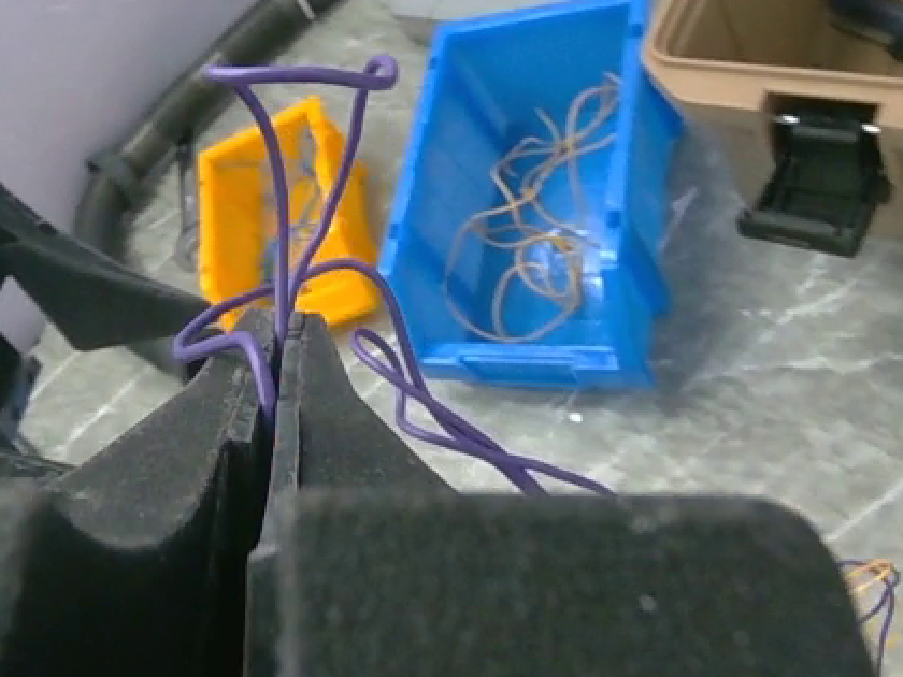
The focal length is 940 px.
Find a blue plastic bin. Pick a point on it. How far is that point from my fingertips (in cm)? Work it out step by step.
Where the fingertips would meet: pixel (283, 324), depth ≈ 14.9 cm
Blue plastic bin: pixel (514, 61), depth ≈ 67.1 cm
Forward = object depth - fingertip depth = 67.1 - 14.9 = 52.2 cm
Right of the fingertips ≈ 14.6 cm
Down from the fingertips ≈ -12.3 cm
Distance = √(forward² + right² + down²) = √(52.2² + 14.6² + (-12.3)²) = 55.6 cm
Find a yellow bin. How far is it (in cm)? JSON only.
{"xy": [231, 166], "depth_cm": 79.5}
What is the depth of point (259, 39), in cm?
92.9
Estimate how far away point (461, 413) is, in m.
0.64
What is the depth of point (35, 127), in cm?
89.8
